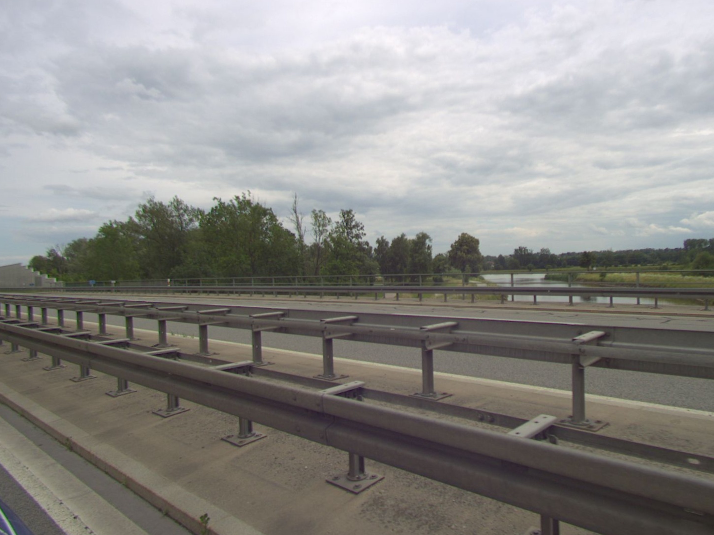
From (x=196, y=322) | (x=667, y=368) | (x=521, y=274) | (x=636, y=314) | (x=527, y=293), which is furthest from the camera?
(x=521, y=274)

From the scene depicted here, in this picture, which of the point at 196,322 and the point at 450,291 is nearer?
the point at 196,322

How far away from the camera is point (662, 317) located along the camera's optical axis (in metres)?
13.0

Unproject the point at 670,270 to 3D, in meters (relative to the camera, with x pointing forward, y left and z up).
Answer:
(14.94, -9.94, -0.08)

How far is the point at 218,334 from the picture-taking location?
1079 cm

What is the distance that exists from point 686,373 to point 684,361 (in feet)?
1.55

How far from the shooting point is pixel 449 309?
713 inches

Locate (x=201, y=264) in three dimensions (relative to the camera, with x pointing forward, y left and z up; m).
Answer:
(82.04, 24.90, 0.49)

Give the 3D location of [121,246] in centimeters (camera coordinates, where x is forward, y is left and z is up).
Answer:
(7708, 3514, 309)

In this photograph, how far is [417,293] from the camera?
68.1 feet

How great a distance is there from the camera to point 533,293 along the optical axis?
55.9ft

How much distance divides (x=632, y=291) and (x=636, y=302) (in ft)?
3.99

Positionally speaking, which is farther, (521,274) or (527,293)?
(521,274)

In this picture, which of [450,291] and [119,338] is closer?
[119,338]

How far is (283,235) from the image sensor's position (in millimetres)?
62671

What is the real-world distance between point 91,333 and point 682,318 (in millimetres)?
14271

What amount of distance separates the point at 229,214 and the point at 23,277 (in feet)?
140

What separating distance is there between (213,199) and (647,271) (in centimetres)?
5631

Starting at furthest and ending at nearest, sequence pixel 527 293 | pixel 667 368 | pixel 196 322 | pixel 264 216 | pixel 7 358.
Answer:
pixel 264 216 → pixel 527 293 → pixel 7 358 → pixel 196 322 → pixel 667 368

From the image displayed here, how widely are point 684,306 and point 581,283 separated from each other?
128 inches

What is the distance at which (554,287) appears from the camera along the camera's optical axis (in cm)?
1643

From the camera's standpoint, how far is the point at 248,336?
10056 mm

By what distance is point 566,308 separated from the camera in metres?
16.0
